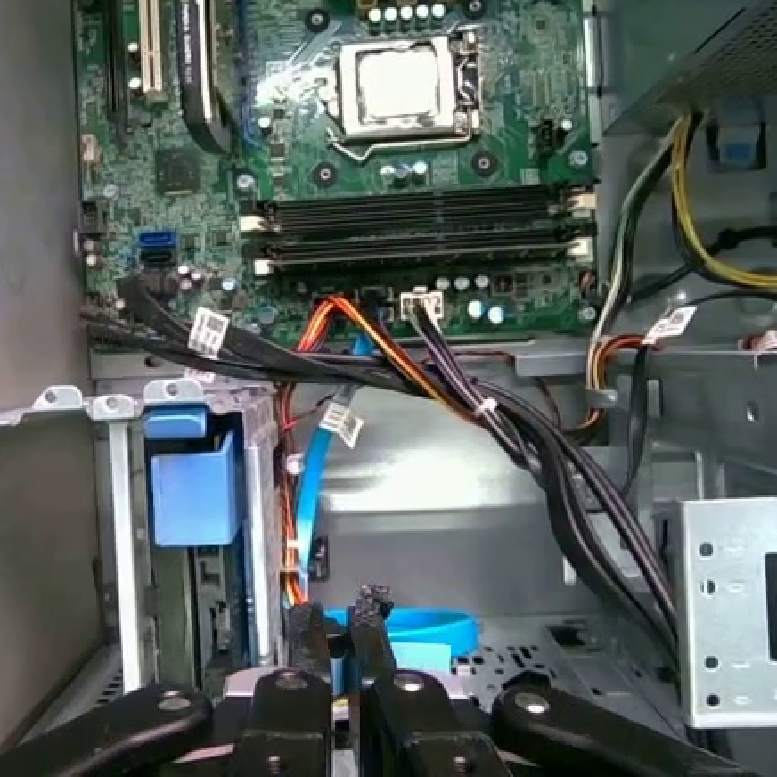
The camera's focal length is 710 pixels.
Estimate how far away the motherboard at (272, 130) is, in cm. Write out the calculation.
True size ≈ 24.4 cm
Edges: (80, 134), (590, 125)
Size in the image = √((590 - 80)² + (134 - 125)²) = 510 px
Depth = focal length × true size / size in the image = 710 × 24.4 / 510 = 34.0 cm
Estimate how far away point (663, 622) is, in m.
0.219
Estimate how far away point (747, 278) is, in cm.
28.4
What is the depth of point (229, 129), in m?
0.312
